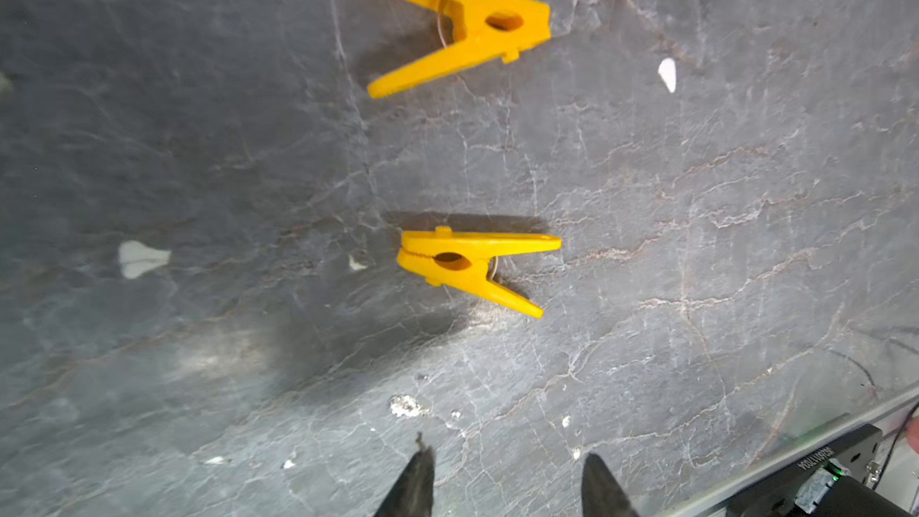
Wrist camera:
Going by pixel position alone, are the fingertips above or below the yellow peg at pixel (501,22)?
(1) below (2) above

1

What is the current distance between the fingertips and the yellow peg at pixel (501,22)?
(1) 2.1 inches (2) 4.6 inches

2

